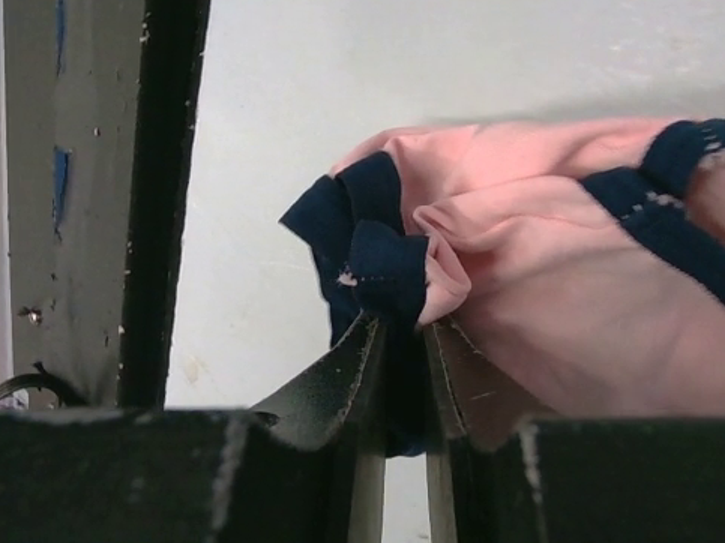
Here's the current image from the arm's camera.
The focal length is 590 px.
The camera sees the underwear at pixel <584, 272> at a depth of one hundred eleven millimetres.
In this image, the depth of the spot at <195, 69> is roughly two hundred twenty-two millimetres.
The spot at <434, 279> lies at roughly one hundred nineteen millimetres from the camera.
From the lens, the spot at <584, 120> is about one hundred nineteen millimetres away.
